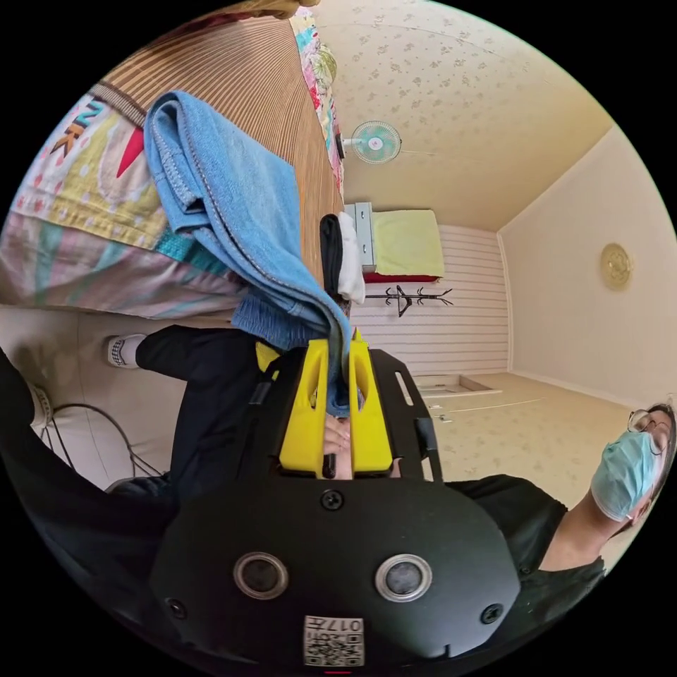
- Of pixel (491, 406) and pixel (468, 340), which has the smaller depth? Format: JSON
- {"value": "pixel (491, 406)"}
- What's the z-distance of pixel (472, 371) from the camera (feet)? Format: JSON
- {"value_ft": 8.9}
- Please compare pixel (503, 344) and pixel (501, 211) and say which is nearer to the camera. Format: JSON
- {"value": "pixel (501, 211)"}
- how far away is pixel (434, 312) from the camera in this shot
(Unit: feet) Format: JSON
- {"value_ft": 8.9}
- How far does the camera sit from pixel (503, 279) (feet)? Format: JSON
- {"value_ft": 8.4}
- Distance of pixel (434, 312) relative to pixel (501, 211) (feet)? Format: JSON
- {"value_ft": 6.4}
